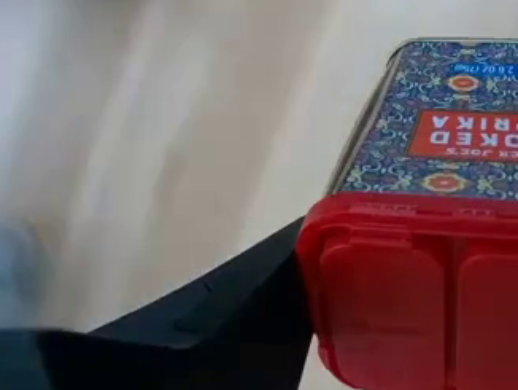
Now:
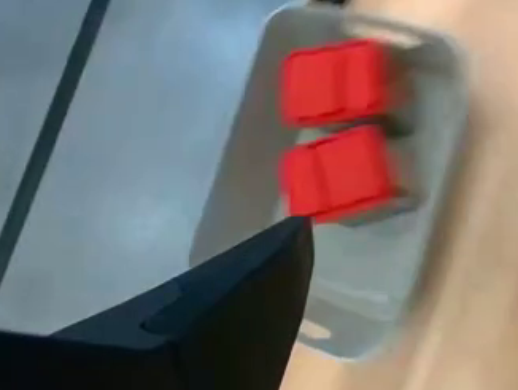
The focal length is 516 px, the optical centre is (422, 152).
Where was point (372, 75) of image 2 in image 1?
out of view
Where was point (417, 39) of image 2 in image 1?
out of view
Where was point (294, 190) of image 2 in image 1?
out of view
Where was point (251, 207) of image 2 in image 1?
out of view
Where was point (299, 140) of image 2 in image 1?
out of view
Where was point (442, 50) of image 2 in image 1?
out of view
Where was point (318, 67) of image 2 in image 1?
out of view
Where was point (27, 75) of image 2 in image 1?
out of view
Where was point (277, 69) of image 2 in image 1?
out of view
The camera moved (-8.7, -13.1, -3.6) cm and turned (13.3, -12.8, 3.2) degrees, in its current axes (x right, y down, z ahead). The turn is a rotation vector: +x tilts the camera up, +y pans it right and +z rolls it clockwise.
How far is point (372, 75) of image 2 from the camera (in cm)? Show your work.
Match in image 1: out of view, so can't triangulate
Depth by eye ≈ 29.9 cm
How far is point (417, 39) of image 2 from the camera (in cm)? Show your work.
Match in image 1: out of view, so can't triangulate
Depth by eye ≈ 31.5 cm
